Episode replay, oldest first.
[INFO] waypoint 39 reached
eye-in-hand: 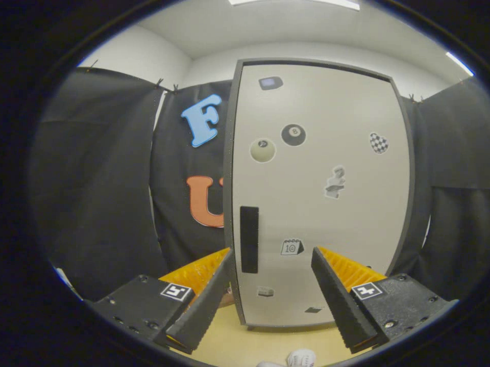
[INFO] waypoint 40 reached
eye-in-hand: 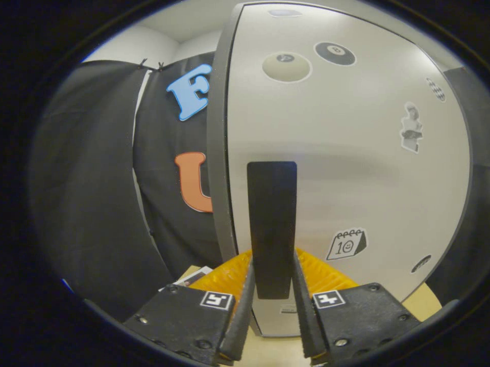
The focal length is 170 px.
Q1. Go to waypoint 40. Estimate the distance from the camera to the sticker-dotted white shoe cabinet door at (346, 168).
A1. 12 cm

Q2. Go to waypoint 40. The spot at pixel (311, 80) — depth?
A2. 11 cm

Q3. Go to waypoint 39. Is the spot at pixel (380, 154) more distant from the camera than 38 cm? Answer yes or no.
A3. no

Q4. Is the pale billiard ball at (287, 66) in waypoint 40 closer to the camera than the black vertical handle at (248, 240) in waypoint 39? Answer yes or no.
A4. yes

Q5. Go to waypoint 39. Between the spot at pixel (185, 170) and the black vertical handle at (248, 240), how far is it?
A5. 79 cm

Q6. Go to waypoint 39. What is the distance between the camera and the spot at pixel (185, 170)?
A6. 96 cm

